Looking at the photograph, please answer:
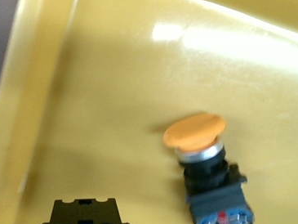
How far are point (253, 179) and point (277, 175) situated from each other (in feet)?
0.049

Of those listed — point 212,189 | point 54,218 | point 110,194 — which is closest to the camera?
point 54,218

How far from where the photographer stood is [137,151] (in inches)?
8.53

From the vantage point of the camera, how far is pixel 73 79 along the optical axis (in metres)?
0.207

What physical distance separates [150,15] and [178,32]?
0.021 metres

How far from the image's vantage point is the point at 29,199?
0.736 ft

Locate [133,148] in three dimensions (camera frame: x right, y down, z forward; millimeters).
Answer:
(-11, 25, 216)

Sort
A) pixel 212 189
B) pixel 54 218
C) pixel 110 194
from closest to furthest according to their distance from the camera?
1. pixel 54 218
2. pixel 212 189
3. pixel 110 194

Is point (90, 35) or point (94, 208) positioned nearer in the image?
point (94, 208)

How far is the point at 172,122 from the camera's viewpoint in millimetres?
213

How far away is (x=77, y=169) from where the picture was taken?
219 millimetres

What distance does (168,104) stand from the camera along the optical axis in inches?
8.28

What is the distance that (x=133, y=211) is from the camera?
0.225 meters

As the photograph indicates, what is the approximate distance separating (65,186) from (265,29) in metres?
0.168

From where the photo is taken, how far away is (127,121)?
0.213m

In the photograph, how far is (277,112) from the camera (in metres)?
0.211

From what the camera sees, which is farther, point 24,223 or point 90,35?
point 24,223

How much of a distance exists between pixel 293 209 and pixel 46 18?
20.3 cm

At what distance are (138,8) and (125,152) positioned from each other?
0.308ft

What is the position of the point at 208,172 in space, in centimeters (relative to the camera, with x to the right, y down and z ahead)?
(3.5, 3.6, 19.1)

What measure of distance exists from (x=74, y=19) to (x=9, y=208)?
142 millimetres

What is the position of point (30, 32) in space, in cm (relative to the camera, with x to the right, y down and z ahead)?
(-6.8, -4.6, 17.7)

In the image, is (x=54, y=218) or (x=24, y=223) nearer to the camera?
(x=54, y=218)
